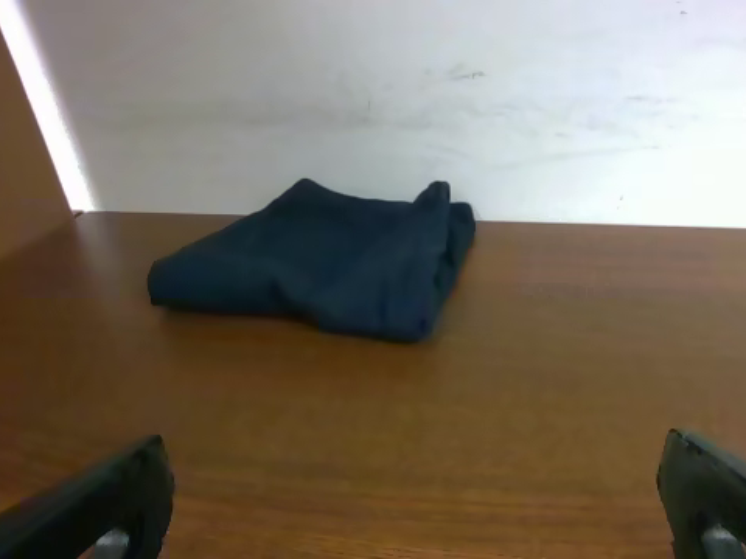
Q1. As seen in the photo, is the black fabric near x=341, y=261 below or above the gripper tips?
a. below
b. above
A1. b

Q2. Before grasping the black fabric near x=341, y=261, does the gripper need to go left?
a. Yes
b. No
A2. a

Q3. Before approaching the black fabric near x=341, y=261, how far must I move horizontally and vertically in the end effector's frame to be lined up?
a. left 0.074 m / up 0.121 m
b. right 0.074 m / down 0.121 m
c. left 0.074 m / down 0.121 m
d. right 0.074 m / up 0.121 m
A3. c

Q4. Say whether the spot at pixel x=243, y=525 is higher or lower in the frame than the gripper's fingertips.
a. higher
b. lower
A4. b

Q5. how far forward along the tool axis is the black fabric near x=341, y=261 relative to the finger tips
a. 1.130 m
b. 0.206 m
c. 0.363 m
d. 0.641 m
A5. c

